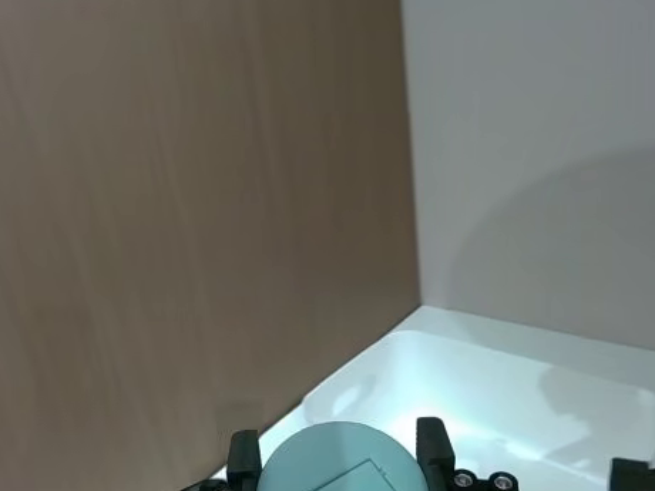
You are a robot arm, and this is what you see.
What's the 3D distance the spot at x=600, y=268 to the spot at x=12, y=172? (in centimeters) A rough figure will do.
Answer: I'd say 72 cm.
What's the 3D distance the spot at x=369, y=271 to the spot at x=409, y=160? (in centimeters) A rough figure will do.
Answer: I'd say 19 cm.
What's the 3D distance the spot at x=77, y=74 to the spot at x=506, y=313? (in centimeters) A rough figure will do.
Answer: I'd say 70 cm.
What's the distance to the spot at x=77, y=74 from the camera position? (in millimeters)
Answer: Estimated at 466 mm.
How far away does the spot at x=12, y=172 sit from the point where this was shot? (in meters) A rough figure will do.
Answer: Depth: 0.43 m.
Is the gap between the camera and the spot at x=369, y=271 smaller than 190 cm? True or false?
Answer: true
